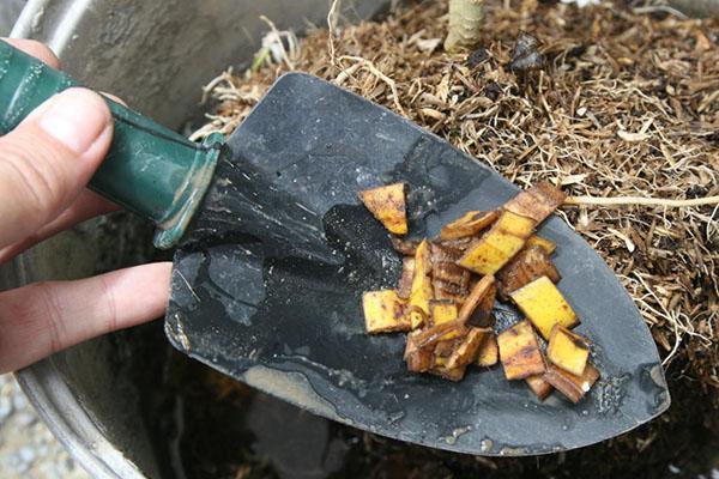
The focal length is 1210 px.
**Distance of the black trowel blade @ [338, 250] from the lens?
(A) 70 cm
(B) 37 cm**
(B)

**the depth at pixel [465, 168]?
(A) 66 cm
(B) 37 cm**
(B)

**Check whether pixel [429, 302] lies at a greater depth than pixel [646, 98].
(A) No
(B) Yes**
(A)

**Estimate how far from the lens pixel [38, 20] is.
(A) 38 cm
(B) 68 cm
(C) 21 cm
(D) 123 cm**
(A)

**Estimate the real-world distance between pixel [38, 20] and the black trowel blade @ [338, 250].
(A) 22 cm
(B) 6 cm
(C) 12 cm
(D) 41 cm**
(C)

